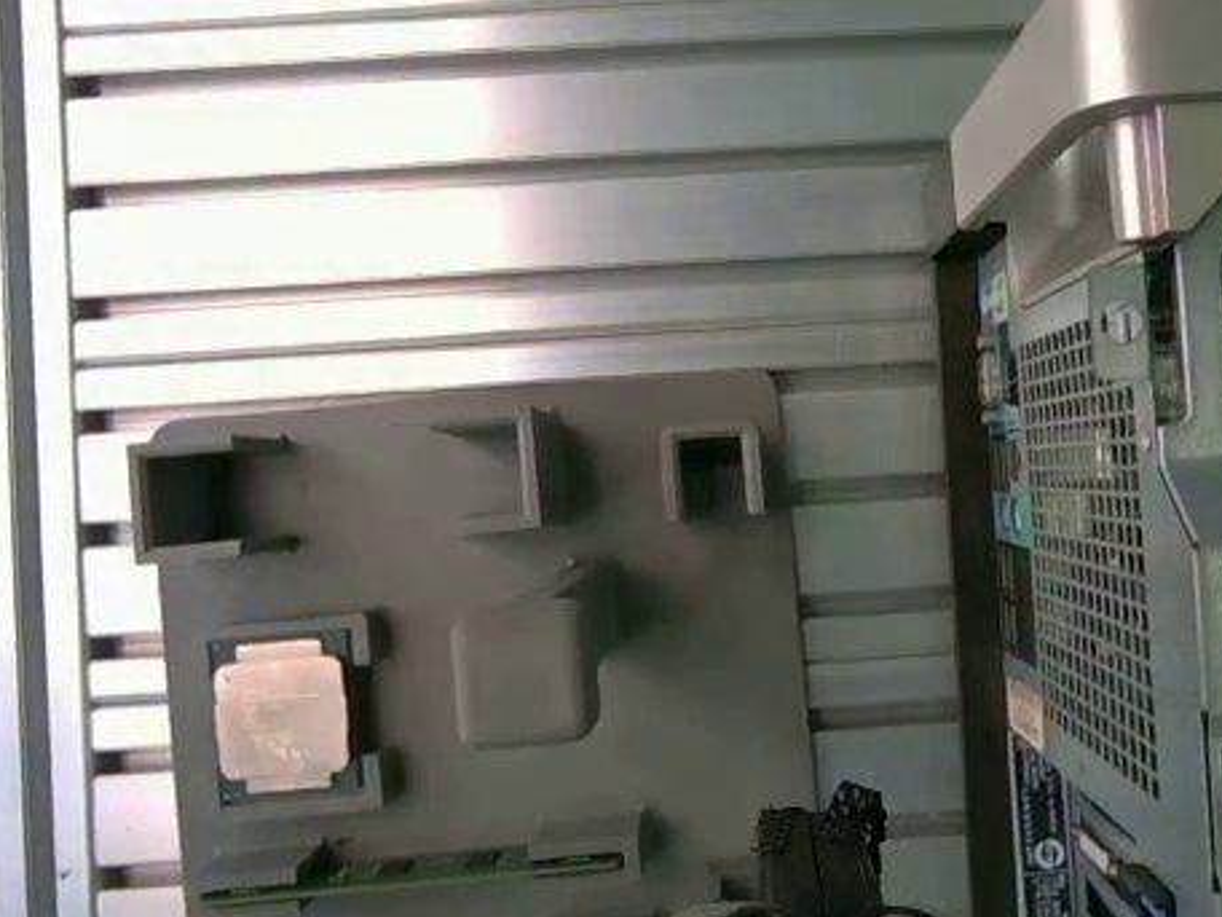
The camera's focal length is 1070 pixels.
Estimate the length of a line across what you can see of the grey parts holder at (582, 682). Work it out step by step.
True size ≈ 21.9 cm
Opposite edges: (172, 729), (803, 657)
Size in the image = √((803 − 172)² + (729 − 657)²) = 635 px
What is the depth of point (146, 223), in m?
0.37
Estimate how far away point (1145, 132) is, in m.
0.21
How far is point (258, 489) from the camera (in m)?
0.37
